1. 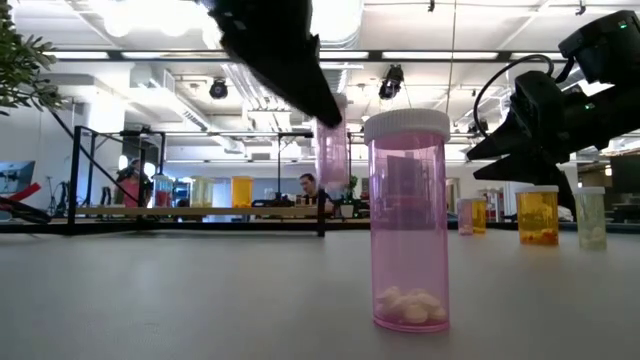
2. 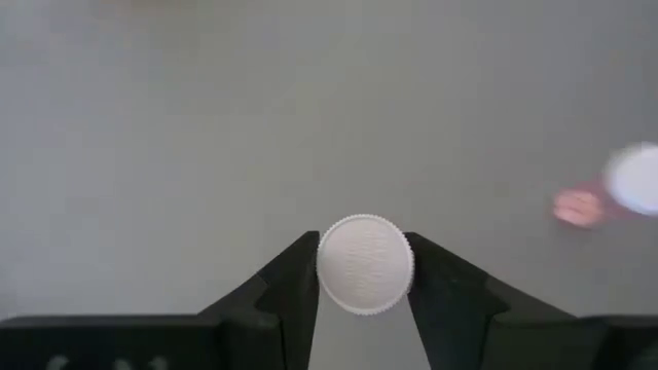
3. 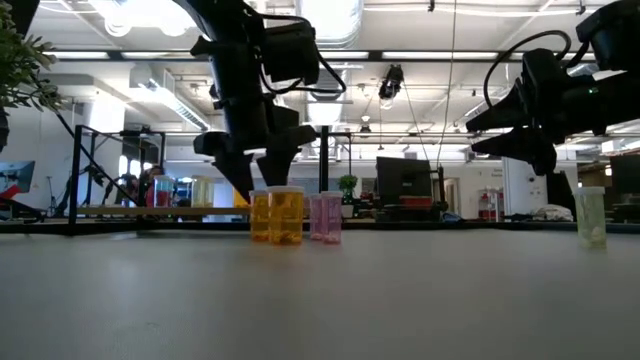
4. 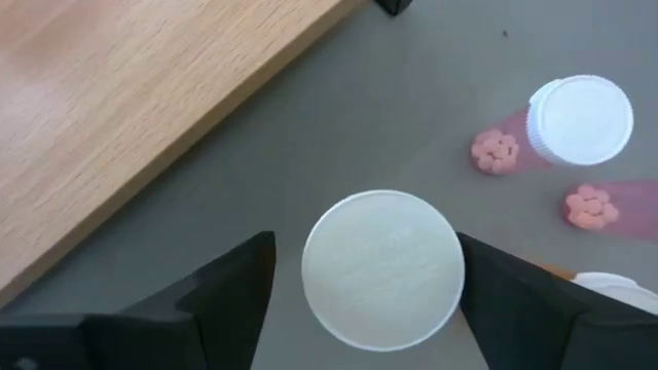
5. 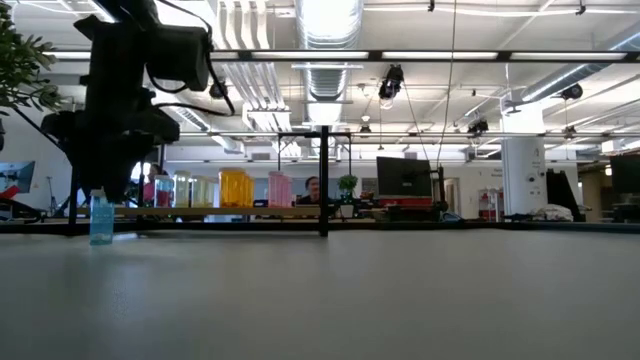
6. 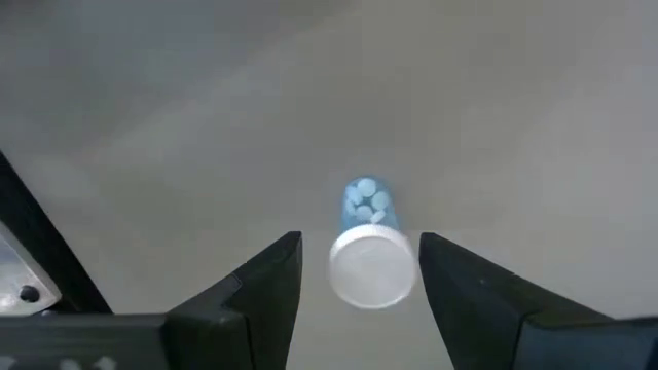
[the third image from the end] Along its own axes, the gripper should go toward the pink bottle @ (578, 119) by 62 mm to the right and 41 mm up.
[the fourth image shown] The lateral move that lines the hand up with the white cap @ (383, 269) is 4 mm to the right.
